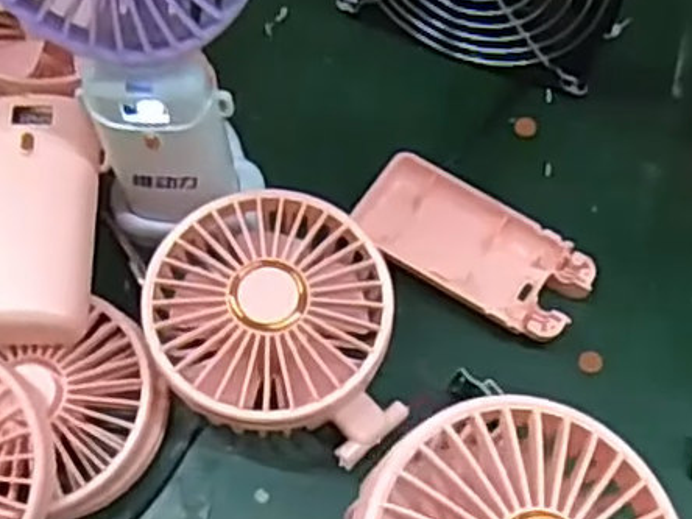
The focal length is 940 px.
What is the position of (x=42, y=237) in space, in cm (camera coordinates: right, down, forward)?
(-10.9, -0.7, 34.4)

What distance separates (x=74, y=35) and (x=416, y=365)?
170mm

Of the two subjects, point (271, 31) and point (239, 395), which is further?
point (271, 31)

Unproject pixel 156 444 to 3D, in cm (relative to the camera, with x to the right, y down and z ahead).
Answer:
(-7.1, 7.0, 35.0)

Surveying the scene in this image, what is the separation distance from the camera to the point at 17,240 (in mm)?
341

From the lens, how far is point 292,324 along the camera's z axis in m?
0.33

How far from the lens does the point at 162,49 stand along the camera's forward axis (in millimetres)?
302

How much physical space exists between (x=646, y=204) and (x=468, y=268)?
82mm

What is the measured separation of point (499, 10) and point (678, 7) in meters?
0.10

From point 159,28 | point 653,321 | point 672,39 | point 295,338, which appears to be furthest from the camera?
point 672,39

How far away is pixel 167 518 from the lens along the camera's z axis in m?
0.34

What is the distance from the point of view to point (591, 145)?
414 mm

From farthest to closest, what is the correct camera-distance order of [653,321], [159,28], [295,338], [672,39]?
[672,39], [653,321], [295,338], [159,28]

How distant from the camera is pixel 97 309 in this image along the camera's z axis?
356mm

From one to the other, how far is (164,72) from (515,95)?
174 mm

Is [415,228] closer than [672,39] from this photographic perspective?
Yes

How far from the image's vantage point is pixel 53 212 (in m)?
0.35

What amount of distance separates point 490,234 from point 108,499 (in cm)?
18.4

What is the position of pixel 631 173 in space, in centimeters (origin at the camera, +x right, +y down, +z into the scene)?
(12.2, -3.6, 40.7)

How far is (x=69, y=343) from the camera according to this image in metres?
0.35

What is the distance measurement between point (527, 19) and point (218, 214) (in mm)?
153

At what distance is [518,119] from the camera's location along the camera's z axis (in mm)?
421

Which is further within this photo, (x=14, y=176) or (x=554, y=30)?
(x=554, y=30)
